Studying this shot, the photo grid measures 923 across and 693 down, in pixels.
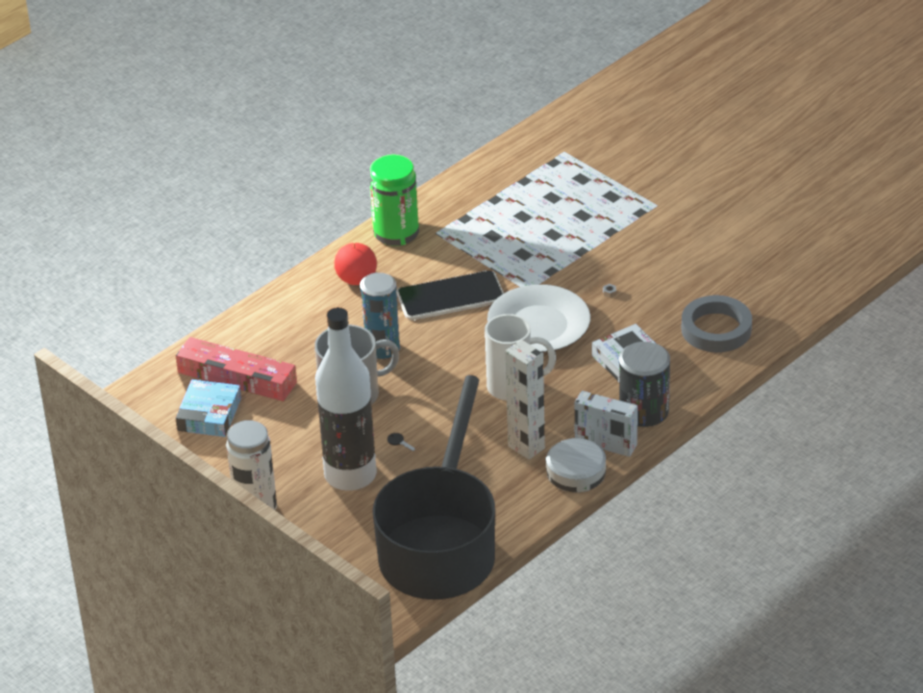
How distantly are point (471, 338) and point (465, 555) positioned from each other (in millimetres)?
545

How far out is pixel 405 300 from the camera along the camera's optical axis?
4317mm

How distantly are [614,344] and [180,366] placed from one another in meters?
0.66

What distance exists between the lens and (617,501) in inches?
191.88

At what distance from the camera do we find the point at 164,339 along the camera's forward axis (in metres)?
5.25

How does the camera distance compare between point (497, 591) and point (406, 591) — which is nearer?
point (406, 591)

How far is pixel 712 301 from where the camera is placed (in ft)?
14.00

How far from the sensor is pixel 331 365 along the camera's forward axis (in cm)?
388.2

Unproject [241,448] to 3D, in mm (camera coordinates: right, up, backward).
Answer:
(-306, -141, -3877)

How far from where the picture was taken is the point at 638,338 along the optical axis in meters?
4.20

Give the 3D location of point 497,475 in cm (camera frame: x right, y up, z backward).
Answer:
(5.2, -18.7, -402.6)

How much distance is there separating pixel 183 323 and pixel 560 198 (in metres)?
1.05

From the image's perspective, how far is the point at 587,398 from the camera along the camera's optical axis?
4.03 metres

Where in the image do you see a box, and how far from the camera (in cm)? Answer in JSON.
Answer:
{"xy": [236, 369], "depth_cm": 416.7}

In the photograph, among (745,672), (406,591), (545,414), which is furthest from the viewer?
(745,672)

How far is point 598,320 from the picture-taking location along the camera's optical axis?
168.43 inches

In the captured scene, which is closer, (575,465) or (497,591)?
(575,465)

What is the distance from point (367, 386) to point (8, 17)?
233.2cm
